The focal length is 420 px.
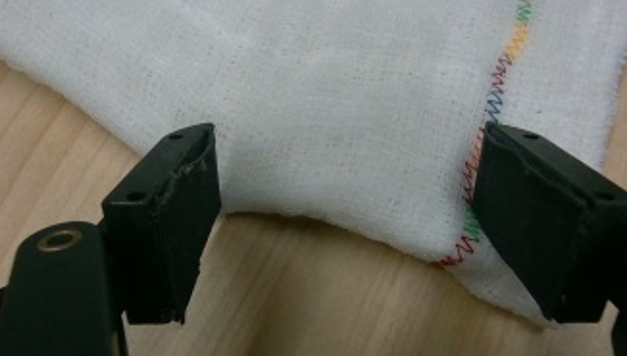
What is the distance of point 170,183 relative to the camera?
7.3 cm

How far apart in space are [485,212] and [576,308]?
0.084ft

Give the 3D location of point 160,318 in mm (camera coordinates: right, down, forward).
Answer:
(-27, 24, 74)

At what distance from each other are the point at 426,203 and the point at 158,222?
2.25 inches

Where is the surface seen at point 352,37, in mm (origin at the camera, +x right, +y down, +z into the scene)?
(10, -37, 109)

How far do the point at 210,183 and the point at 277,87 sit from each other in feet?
0.105

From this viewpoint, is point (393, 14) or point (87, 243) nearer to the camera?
point (87, 243)

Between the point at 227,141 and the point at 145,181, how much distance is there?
3.4cm

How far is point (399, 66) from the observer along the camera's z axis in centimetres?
10.4

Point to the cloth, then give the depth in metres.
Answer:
(326, 58), 0.108 metres

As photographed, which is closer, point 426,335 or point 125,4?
point 426,335

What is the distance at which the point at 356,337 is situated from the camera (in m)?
0.098

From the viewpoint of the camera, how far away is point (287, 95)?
105mm

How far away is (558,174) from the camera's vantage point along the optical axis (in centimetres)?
7.1

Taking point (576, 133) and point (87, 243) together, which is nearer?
point (87, 243)

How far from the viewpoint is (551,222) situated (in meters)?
0.072

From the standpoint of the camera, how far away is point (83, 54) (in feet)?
0.370

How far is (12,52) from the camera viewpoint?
12.4 centimetres
